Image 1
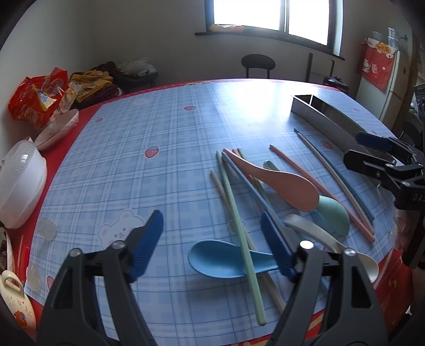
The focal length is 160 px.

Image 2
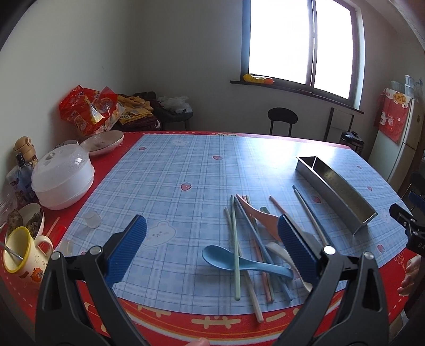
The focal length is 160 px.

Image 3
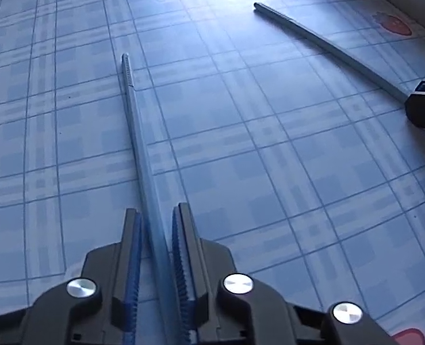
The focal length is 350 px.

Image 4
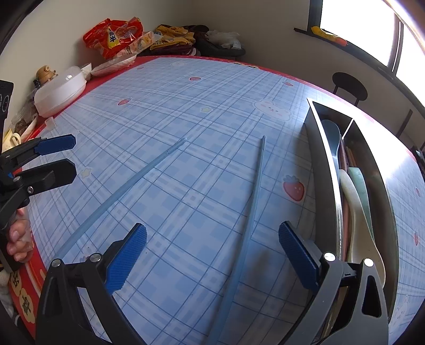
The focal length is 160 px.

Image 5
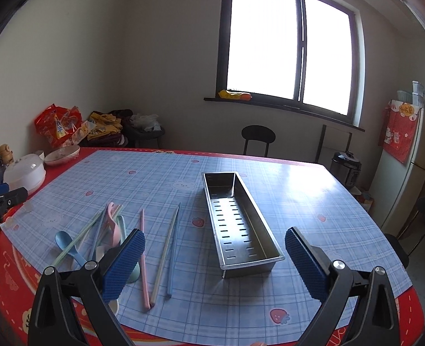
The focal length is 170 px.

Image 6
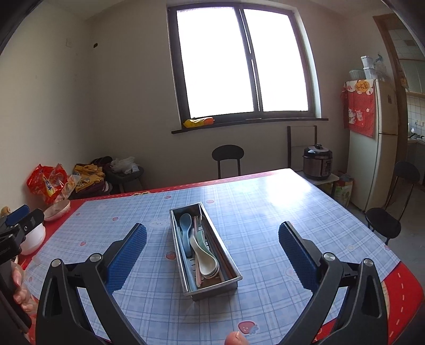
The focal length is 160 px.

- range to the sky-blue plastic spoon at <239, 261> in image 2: 214 millimeters
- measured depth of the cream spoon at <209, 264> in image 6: 275 millimeters
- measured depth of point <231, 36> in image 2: 974 millimeters
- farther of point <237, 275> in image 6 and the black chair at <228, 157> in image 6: the black chair at <228, 157> in image 6
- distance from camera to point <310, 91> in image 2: 1245 millimeters
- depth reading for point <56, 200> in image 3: 137 millimeters
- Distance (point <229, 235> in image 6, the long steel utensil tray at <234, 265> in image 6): 132 millimeters
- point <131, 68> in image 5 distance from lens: 1172 millimeters
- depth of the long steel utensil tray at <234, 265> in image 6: 248 millimeters
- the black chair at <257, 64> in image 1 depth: 950 millimeters
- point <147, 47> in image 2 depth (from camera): 988 millimeters
